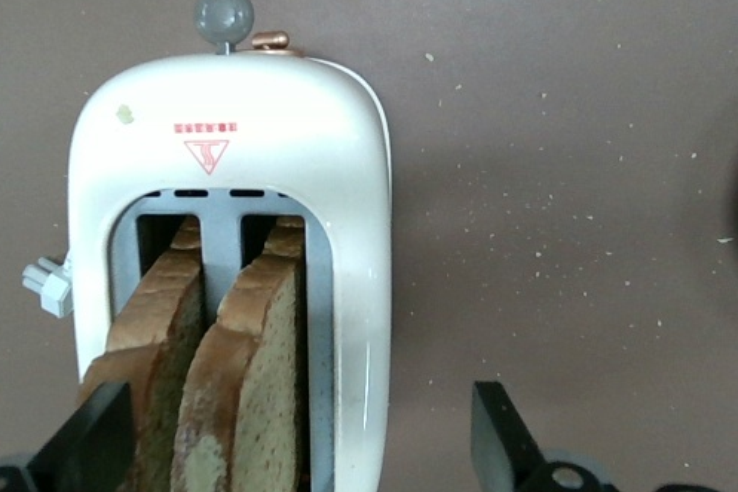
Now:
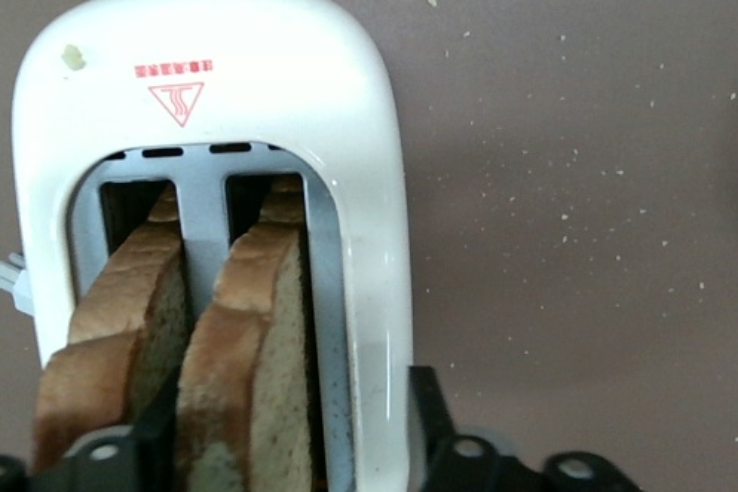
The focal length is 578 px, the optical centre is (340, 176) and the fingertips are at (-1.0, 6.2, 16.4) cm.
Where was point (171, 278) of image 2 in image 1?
[190, 300]
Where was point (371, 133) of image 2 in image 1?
[364, 189]
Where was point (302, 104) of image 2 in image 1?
[308, 162]
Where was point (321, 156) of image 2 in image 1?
[320, 205]
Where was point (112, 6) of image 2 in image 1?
[157, 72]
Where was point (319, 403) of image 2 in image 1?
[307, 408]
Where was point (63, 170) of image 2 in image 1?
[108, 203]
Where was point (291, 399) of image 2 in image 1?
[276, 406]
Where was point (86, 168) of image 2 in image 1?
[128, 203]
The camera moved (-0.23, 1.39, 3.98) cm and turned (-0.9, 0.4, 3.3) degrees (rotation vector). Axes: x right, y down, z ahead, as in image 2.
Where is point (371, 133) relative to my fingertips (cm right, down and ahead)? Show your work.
In image 1: (364, 189)
Lens distortion: small
Corrected for the turn = (364, 189) rotated by (0.9, -0.4, -3.3) degrees = (360, 179)
Parallax in y = 179 - 133 = 46 px
Pixels from centre = 179 - 176 = 3 px
Depth = (focal length · move down - pixels from centre · move ahead) / parallax = (578 · 1.39 - 3 · 3.98) / 46 = (803.42 - 11.94) / 46 = 791.48 / 46 = 17.2 cm
Right of the camera = (x - centre x) · depth / focal length = (371 - 340) · 17.2 / 578 = 0.9 cm
Down from the camera = (y - centre y) · depth / focal length = (133 - 176) · 17.2 / 578 = -1.3 cm
Offset = (right, down, depth) - fingertips = (0.9, -1.3, 17.2) - (-1.0, 6.2, 16.4) = (1.9, -7.5, 0.8) cm
Between the fingers? no
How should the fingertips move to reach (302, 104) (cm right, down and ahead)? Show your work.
In image 1: (308, 162)
Lens distortion: small
Corrected for the turn = (308, 162) rotated by (0.9, -0.4, -3.3) degrees = (303, 155)
Parallax in y = 155 - 104 = 51 px
Pixels from centre = 155 - 176 = -21 px
Depth = (focal length · move down - pixels from centre · move ahead) / parallax = (578 · 1.39 - (-21) · 3.98) / 51 = (803.42 - (-83.58)) / 51 = 887 / 51 = 17.4 cm
Right of the camera = (x - centre x) · depth / focal length = (302 - 340) · 17.4 / 578 = -1.1 cm
Down from the camera = (y - centre y) · depth / focal length = (104 - 176) · 17.4 / 578 = -2.2 cm
Offset = (right, down, depth) - fingertips = (-1.1, -2.2, 17.4) - (-1.0, 6.2, 16.4) = (-0.1, -8.4, 1.0) cm
Between the fingers? no
